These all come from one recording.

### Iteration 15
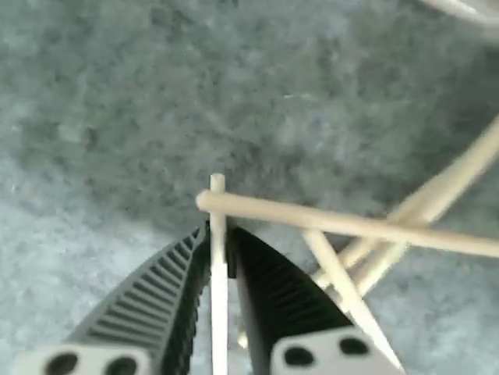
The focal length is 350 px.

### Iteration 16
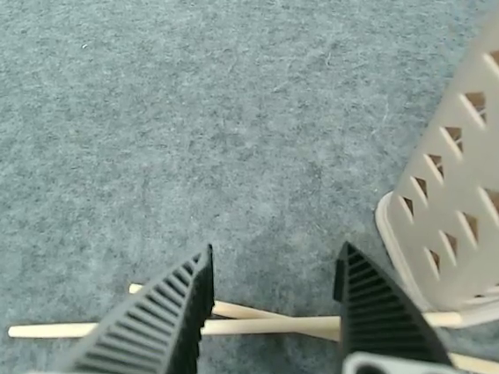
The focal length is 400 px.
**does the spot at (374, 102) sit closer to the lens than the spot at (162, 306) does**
No.

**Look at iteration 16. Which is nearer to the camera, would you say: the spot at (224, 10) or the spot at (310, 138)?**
The spot at (310, 138).

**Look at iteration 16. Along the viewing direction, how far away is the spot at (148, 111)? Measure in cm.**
21.4 centimetres.

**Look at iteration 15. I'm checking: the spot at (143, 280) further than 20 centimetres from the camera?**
No.

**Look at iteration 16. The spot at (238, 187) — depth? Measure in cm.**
19.9 centimetres.

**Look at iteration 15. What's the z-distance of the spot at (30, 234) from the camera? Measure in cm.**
10.6 centimetres.

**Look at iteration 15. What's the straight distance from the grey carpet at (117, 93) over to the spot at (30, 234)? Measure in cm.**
5.2 centimetres.

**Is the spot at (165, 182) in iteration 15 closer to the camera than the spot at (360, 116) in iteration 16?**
Yes.

